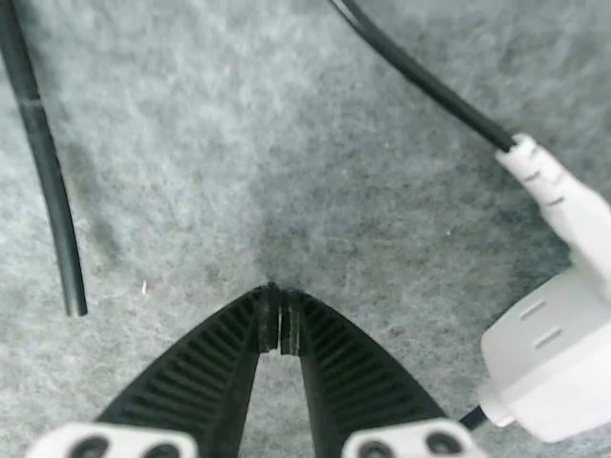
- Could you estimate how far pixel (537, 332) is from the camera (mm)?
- It's about 104 mm away.
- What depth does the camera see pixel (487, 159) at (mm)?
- About 100 mm from the camera.
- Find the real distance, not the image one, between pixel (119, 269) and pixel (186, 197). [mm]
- About 33 mm.
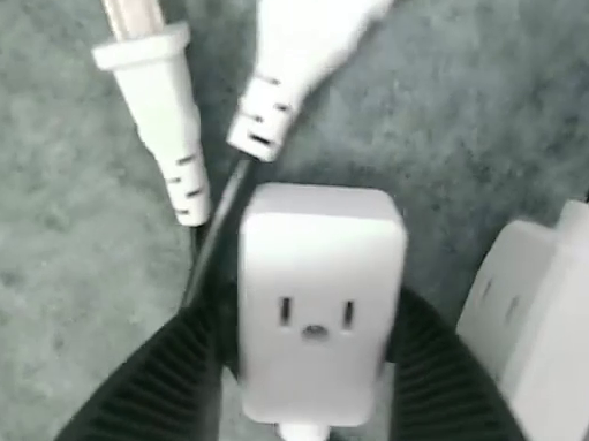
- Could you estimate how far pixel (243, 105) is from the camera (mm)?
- It's about 117 mm away.
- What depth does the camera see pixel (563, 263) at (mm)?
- About 103 mm from the camera.
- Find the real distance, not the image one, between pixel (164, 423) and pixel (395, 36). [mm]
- About 92 mm.
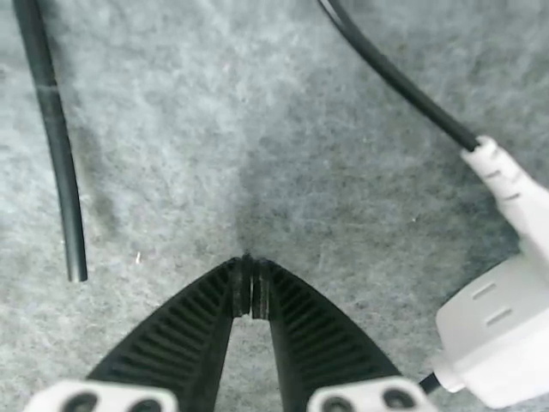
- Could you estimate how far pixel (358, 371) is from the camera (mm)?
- It's about 83 mm away.
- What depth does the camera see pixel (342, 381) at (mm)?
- About 80 mm from the camera.
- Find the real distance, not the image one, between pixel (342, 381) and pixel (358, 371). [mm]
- About 5 mm.
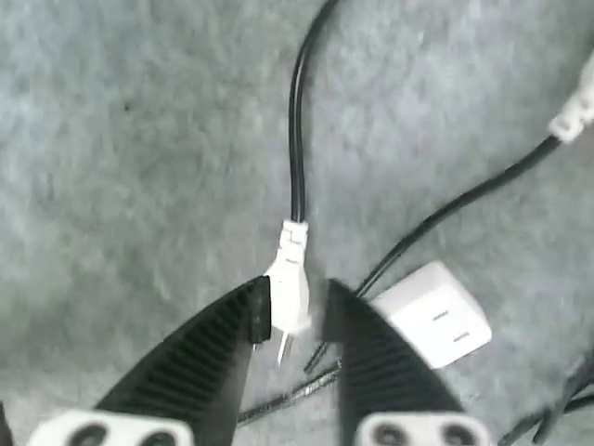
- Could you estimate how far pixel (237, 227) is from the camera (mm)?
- It's about 162 mm away.
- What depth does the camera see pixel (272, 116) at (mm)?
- About 145 mm from the camera.
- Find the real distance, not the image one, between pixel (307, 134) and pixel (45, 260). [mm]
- About 117 mm.
